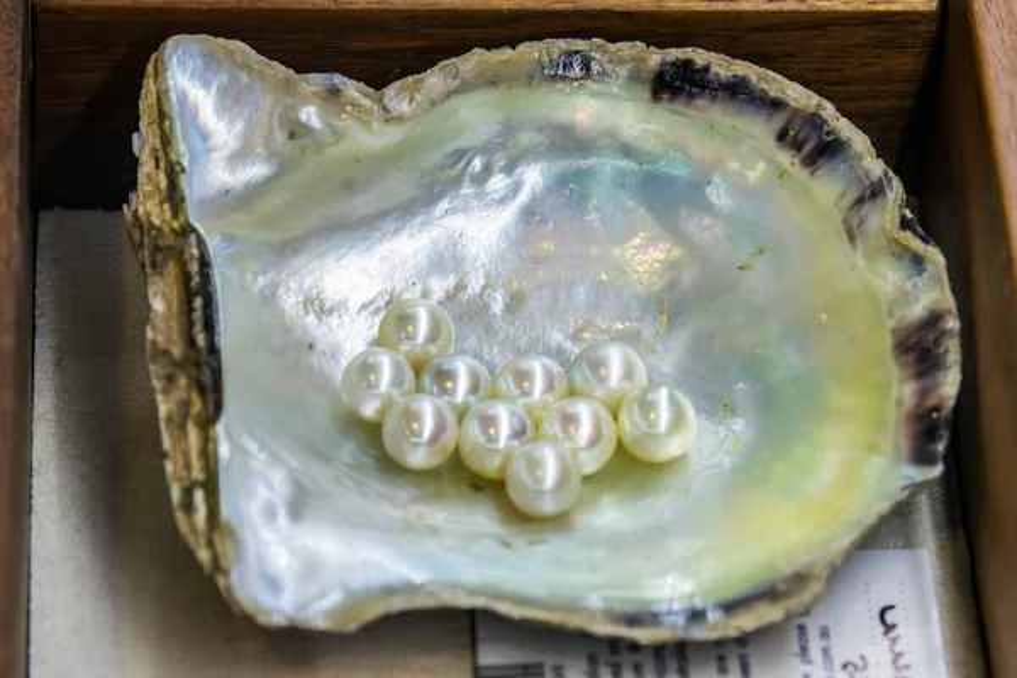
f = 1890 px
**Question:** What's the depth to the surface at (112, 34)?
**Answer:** 20.5 centimetres.

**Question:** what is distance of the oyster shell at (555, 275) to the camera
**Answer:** 20.9 centimetres.

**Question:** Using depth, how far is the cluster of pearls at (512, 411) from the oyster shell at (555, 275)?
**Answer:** 2.2 centimetres.

